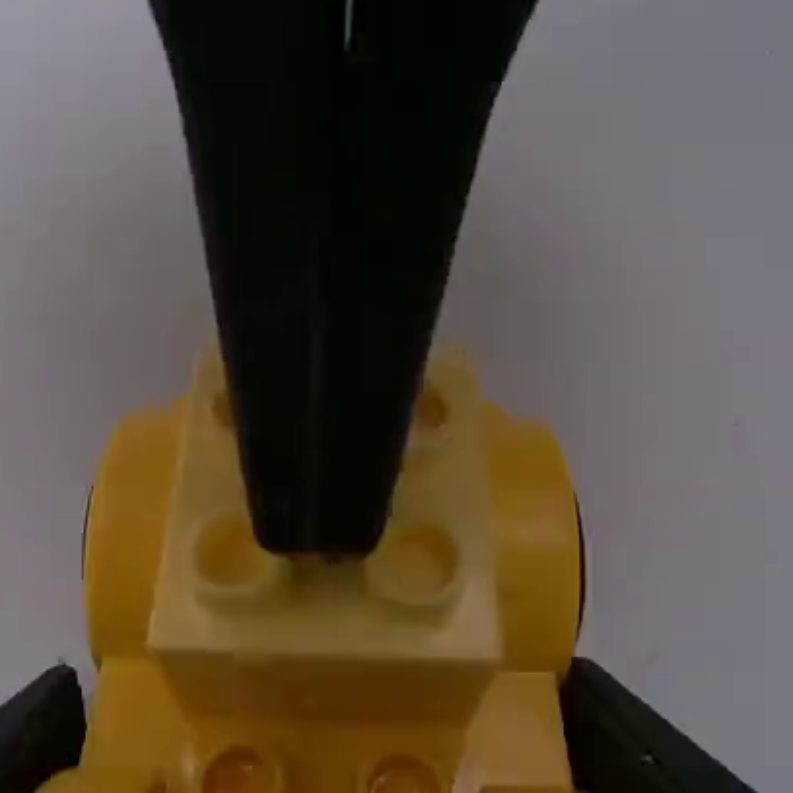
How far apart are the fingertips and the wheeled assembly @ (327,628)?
1.3 in
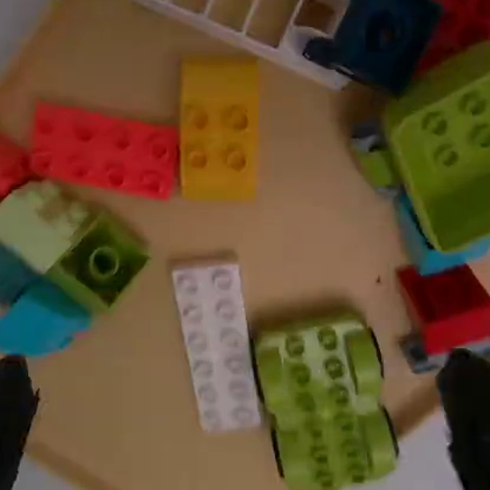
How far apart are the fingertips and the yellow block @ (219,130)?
4.6 in
